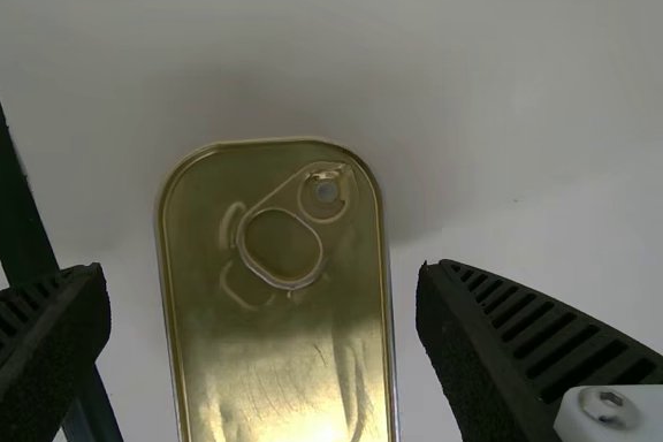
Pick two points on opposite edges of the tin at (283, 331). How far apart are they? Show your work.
Real span ≈ 5.6 cm
Opposite edges: (169, 343), (391, 321)
Span in pixels = √((391 − 169)² + (343 − 321)²) = 223 px
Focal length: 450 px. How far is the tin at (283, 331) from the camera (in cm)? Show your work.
Distance = focal length × real span ÷ span in pixels = 450 × 5.6 ÷ 223 = 11.3 cm
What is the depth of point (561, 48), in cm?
15.2
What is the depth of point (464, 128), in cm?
15.4
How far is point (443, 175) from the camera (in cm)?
15.6
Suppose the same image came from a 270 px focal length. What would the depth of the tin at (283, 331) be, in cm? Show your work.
Distance = focal length × real span ÷ span in pixels = 270 × 5.6 ÷ 223 = 6.8 cm
